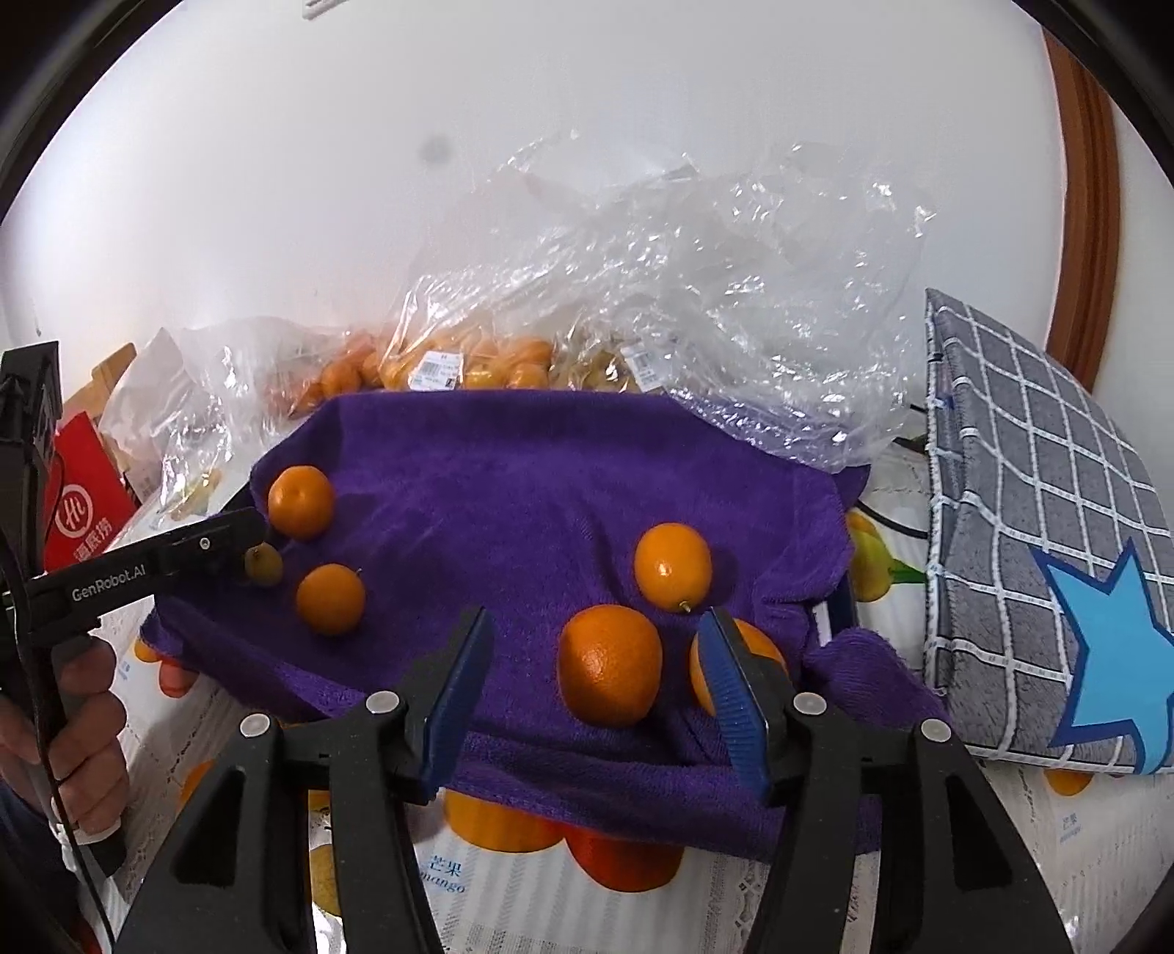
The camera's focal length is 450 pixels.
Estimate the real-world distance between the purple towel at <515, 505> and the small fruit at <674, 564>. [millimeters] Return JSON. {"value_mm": 104}
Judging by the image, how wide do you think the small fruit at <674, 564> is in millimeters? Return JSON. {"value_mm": 30}
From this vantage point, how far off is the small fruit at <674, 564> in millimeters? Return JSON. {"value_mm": 168}
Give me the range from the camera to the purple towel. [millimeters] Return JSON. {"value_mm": 239}
